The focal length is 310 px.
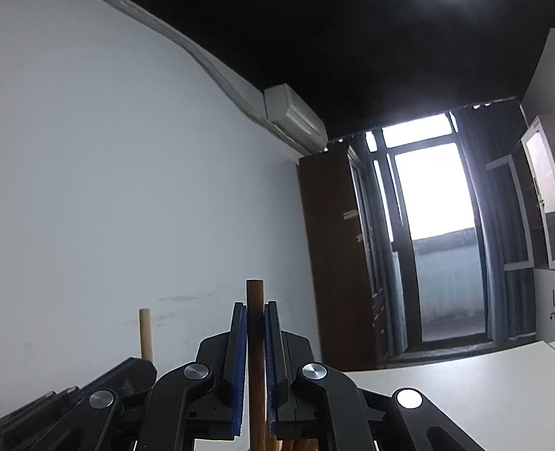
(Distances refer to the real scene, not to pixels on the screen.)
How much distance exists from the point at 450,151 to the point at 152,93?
9.363 feet

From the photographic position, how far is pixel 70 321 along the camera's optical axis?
652mm

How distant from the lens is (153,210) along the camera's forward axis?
40.33 inches

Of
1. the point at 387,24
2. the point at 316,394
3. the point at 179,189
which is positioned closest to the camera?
the point at 316,394

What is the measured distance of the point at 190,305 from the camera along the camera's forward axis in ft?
3.575

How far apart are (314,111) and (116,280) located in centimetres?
232.4

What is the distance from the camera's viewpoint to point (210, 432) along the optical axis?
0.059 metres

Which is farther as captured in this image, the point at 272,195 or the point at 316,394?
the point at 272,195

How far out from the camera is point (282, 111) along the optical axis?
6.601 feet

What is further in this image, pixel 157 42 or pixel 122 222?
pixel 157 42

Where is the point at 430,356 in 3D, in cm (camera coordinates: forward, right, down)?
(240.2, 145.4, 120.6)

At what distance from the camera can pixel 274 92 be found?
206.4cm

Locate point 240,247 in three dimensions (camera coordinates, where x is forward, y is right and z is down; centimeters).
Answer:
(147.8, -17.8, 10.8)

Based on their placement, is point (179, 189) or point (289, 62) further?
point (289, 62)

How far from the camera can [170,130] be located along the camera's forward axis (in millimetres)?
1182

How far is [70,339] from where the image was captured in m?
0.637

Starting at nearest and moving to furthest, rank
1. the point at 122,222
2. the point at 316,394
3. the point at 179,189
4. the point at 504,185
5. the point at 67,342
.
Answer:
the point at 316,394, the point at 67,342, the point at 122,222, the point at 179,189, the point at 504,185

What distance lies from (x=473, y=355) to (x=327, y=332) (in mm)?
1510

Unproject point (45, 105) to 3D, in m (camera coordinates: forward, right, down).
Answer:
(0.668, -0.691, -0.379)

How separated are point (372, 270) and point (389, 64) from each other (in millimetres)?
1678

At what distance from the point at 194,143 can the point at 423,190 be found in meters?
2.465

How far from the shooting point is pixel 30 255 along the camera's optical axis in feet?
1.933

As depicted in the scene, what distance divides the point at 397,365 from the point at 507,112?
2751 millimetres
